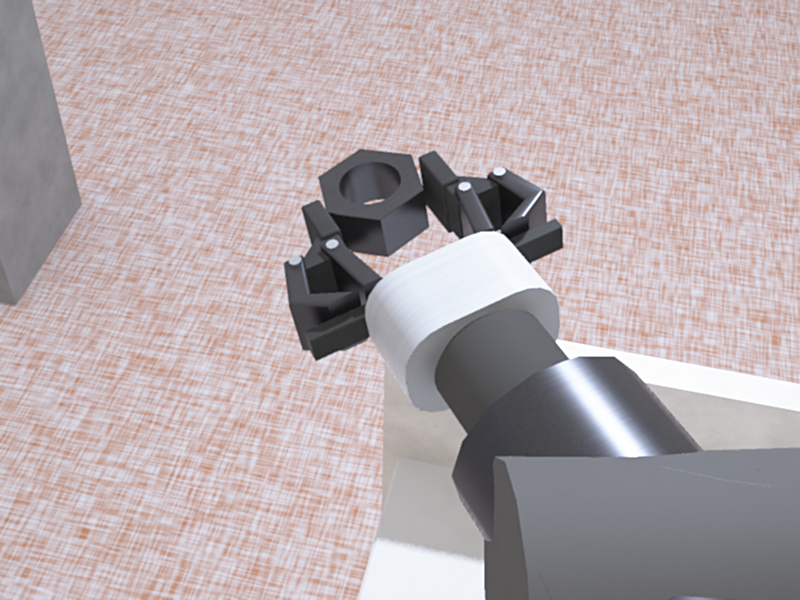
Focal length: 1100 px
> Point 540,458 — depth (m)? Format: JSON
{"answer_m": 0.304}
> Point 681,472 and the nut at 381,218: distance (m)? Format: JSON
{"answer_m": 0.168}
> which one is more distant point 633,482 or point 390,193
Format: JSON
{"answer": "point 390,193"}
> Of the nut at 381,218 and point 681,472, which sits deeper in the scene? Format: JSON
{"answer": "nut at 381,218"}
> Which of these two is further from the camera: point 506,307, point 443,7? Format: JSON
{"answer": "point 443,7"}
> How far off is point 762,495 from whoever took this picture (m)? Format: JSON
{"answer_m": 0.281}
